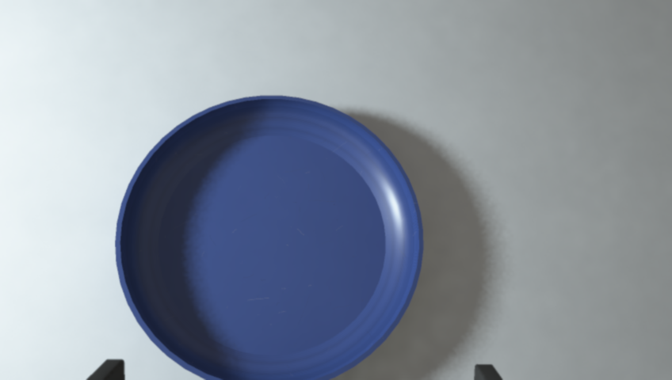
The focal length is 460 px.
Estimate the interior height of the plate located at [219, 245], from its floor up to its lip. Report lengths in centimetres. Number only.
2.5
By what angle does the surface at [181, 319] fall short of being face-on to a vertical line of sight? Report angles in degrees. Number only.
30
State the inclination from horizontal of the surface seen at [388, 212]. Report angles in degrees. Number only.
33
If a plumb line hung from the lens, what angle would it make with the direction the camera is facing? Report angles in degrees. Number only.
22
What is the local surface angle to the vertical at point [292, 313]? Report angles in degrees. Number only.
90
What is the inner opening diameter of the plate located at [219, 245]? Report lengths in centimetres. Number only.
20.2
